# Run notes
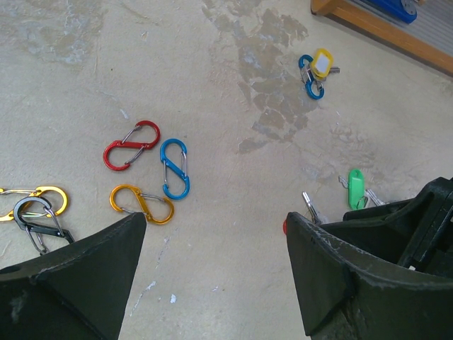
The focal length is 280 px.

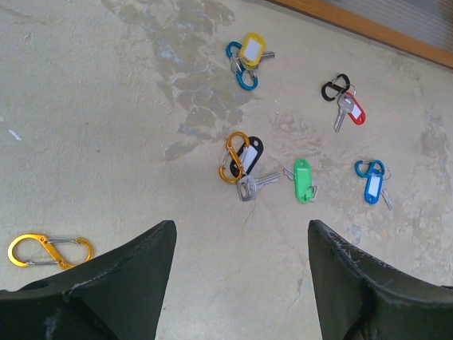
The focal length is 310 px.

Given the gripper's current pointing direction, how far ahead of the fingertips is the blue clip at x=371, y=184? Approximately 17.9 cm.
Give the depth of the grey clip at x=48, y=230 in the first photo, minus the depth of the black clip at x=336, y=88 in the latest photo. -19.6 cm.
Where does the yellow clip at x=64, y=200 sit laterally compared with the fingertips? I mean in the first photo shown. Left: 11.2 cm.
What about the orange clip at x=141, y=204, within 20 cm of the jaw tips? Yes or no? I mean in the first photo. Yes.
